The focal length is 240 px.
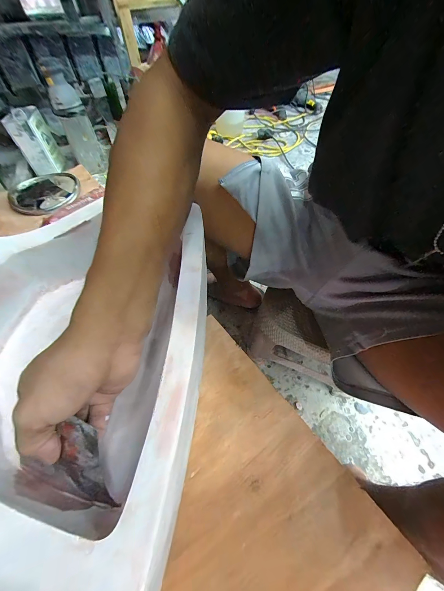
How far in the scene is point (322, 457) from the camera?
28.0cm

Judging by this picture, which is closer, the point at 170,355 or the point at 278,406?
the point at 170,355

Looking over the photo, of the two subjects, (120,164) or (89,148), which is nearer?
(120,164)

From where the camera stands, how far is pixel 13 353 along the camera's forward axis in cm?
30.6

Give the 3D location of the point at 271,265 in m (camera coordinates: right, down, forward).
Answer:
(0.088, -0.054, 0.435)

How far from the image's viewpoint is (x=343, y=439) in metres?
0.51

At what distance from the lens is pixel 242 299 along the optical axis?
65.5 cm

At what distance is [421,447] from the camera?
0.50 metres

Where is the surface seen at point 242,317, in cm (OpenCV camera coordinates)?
(5.9, 6.2, 68.4)

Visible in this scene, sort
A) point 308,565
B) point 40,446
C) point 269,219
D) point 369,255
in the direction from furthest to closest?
point 269,219
point 369,255
point 308,565
point 40,446

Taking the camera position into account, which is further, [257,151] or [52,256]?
[257,151]

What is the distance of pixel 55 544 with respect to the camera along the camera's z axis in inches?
5.84

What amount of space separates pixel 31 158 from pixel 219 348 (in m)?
1.38

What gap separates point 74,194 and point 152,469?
2.042 ft

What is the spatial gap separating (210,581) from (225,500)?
6.1 cm

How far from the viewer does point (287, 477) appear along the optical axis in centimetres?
27.0

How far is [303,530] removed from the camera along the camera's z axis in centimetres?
24.3

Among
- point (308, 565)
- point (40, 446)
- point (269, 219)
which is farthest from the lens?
point (269, 219)

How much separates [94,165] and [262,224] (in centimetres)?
114.6

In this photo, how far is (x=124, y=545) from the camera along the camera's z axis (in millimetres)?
147

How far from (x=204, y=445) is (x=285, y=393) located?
33.3 cm

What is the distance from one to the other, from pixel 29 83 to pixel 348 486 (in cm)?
195.9

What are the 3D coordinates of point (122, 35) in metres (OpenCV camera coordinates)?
(-0.741, -1.927, 1.811)
